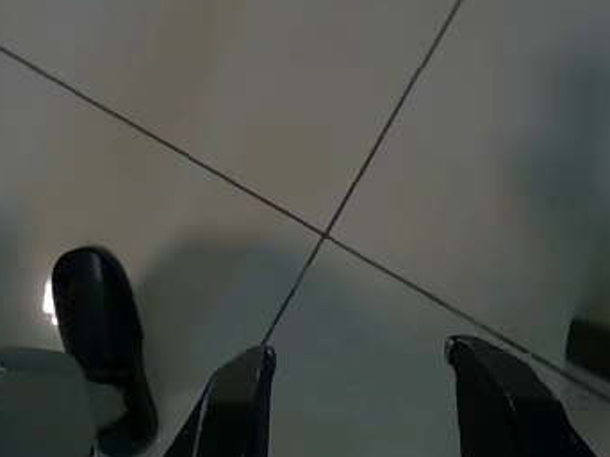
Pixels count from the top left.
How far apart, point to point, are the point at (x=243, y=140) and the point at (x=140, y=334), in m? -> 0.205 m.
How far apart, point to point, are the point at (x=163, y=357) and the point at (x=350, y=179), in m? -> 0.243 m.
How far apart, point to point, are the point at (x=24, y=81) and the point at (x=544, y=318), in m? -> 0.542 m.
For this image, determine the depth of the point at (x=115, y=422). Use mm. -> 639 mm.
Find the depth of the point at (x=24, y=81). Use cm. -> 65.9 cm.
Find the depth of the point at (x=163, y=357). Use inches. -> 26.4 in.
